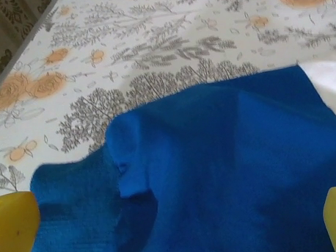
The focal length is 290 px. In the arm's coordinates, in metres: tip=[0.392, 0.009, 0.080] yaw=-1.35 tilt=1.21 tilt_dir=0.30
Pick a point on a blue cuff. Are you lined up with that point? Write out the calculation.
Blue cuff: pixel (217, 166)
Where the gripper would land if lowered straight down: (196, 235)
Error right in the picture: about 0.012 m
Error up in the picture: about 0.031 m
Picture right, in the arm's axes = (cos(yaw), sin(yaw)) = (cos(-1.35), sin(-1.35)) = (0.219, -0.976)
Picture up, in the arm's axes = (-sin(yaw), cos(yaw)) = (0.976, 0.219)
Move = error right * picture right + error up * picture up = 0.012 * (0.219, -0.976) + 0.031 * (0.976, 0.219) = (0.033, -0.005) m
Target = tip + move = (0.392, 0.009) + (0.033, -0.005) = (0.425, 0.004) m
Length of the move = sqrt(0.033^2 + (-0.005)^2) = 0.033 m
Lined up (within 0.02 m)? 0.033 >= 0.02, so no
